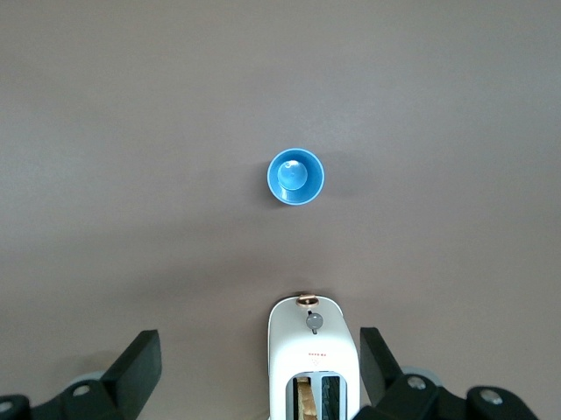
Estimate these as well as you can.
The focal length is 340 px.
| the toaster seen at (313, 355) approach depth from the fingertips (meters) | 0.275 |
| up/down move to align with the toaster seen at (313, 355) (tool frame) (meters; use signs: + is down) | 0.168 |
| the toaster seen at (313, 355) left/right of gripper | right |
